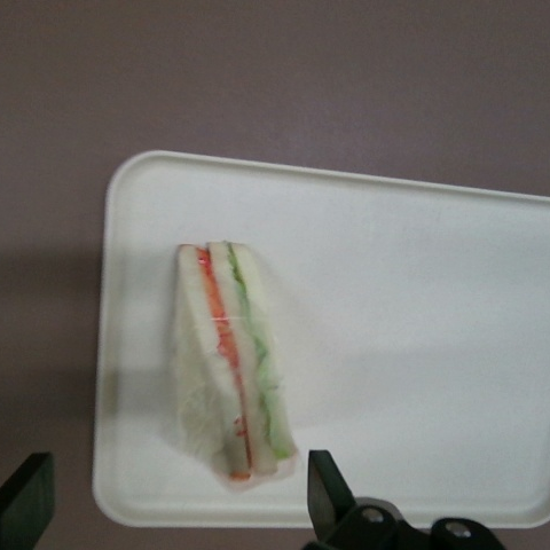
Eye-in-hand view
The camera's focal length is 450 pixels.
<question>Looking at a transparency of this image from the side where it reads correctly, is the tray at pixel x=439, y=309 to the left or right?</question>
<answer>right</answer>
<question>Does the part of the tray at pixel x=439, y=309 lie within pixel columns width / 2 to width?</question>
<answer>yes</answer>
